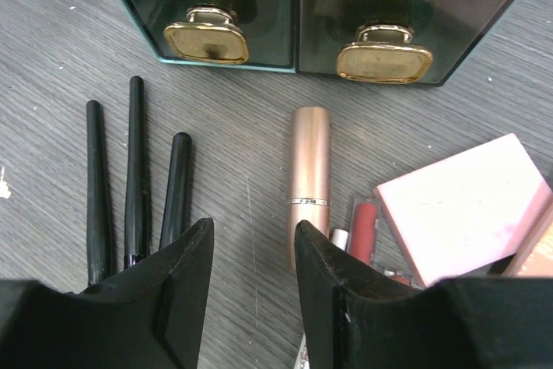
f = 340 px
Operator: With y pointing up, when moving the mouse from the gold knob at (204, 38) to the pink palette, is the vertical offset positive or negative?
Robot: Negative.
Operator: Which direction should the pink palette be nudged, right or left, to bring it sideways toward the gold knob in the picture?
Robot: Left.
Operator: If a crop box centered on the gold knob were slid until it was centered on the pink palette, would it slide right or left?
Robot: Right.
